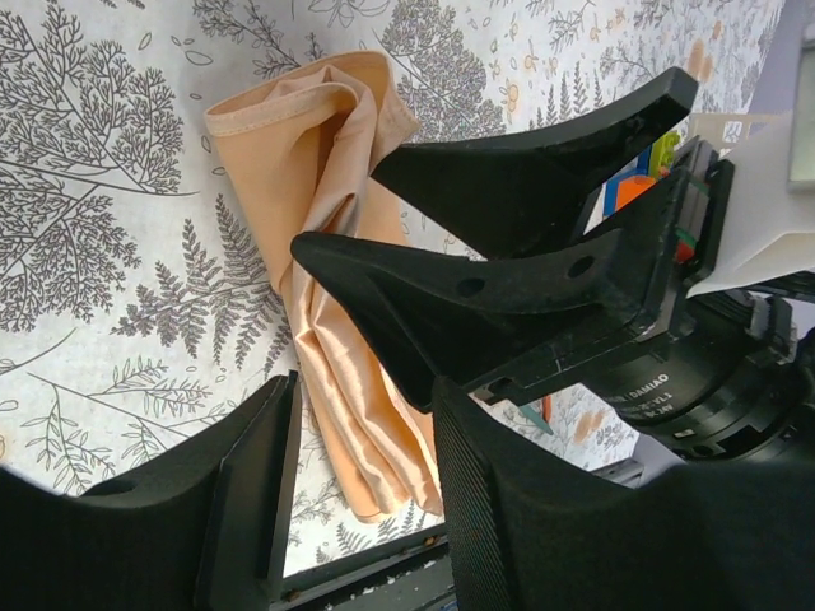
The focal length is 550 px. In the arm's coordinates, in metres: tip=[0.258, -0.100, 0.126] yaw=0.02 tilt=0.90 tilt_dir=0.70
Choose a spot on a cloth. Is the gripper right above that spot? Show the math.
Cloth: pixel (306, 133)
Spot straight below the gripper: (169, 286)
Gap right in the image ~ 0.043 m
Gap up in the image ~ 0.061 m
Image right, in the arm's axes = (cos(yaw), sin(yaw)) = (cos(0.02), sin(0.02)) = (1.000, 0.020)
Image up, in the arm's axes = (-sin(yaw), cos(yaw)) = (-0.020, 1.000)
Move = gap right * image right + gap up * image up = 0.043 * (1.000, 0.020) + 0.061 * (-0.020, 1.000) = (0.042, 0.062) m
Target = tip + move = (0.258, -0.100) + (0.042, 0.062) = (0.300, -0.038) m
Length of the move = sqrt(0.042**2 + 0.062**2) = 0.075 m
Lined up (within 0.02 m)? 0.075 >= 0.02, so no
